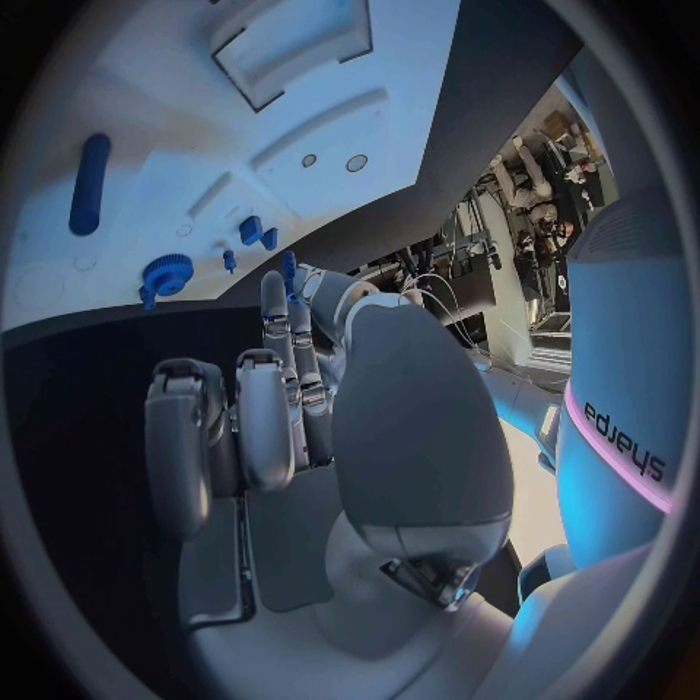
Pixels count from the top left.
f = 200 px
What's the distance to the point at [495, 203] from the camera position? 7.0 feet
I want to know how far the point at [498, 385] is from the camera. 1.2 feet
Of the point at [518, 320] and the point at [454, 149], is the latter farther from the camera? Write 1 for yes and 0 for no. 0
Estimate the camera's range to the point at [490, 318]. 8.7 feet
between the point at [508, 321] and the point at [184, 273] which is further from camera the point at [508, 321]
